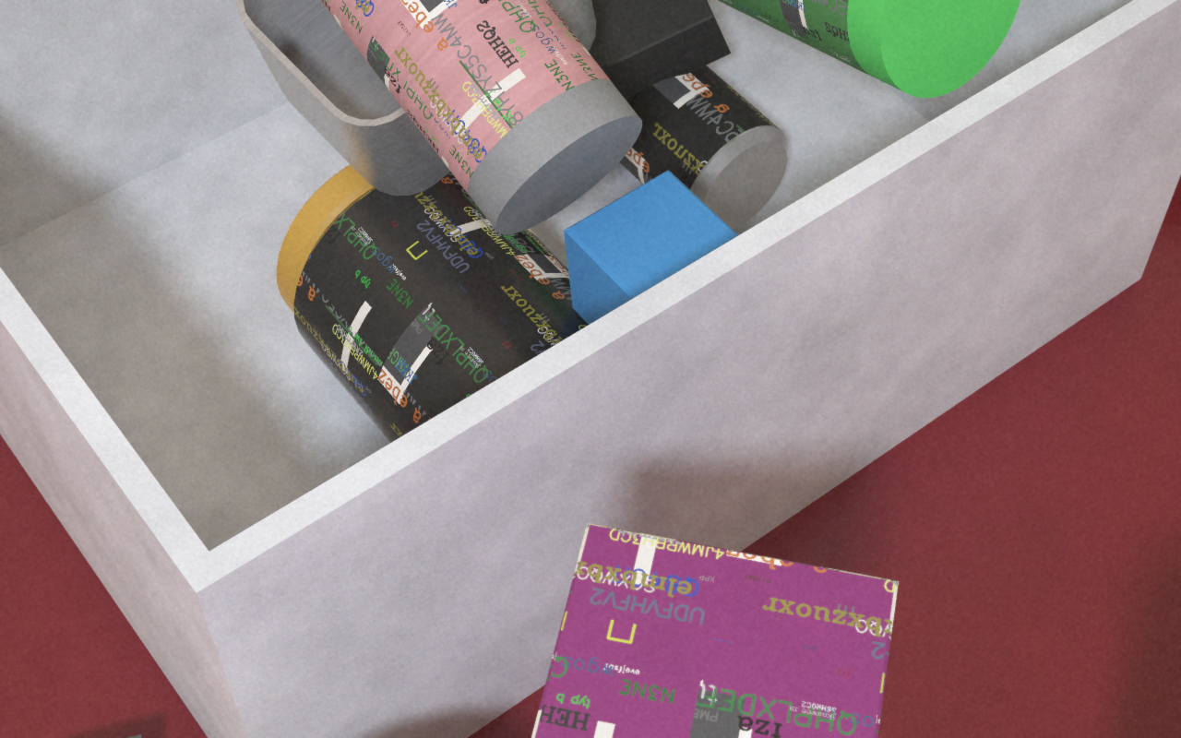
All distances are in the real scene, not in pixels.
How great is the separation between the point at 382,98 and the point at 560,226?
122mm

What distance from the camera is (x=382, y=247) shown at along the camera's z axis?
0.609 meters

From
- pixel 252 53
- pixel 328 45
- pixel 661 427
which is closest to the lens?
pixel 661 427

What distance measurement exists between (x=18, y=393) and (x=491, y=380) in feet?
0.480

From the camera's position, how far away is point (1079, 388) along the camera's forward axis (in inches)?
26.85

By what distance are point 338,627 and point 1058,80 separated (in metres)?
0.274

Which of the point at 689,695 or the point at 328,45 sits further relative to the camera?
the point at 328,45

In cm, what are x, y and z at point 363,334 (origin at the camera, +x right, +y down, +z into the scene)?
(-7.8, -1.2, 60.7)

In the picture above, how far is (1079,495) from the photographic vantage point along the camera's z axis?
65.3cm

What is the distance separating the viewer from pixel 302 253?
2.069 ft

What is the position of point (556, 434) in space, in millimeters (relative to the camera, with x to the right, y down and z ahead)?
(-9, 18, 495)

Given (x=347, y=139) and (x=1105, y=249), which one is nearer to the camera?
(x=347, y=139)

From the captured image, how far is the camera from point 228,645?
45.9 centimetres

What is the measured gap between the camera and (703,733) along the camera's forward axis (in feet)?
1.219

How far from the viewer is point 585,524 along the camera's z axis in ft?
1.785

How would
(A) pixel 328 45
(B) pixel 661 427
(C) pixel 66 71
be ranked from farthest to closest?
(C) pixel 66 71, (A) pixel 328 45, (B) pixel 661 427

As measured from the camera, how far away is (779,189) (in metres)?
0.741

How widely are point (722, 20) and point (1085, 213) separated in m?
0.230

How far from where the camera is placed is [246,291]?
0.707m

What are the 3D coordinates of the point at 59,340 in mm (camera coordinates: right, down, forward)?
(-207, -11, 692)

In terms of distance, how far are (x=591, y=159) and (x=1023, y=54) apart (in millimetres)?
223

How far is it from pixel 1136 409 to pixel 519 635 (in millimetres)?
264
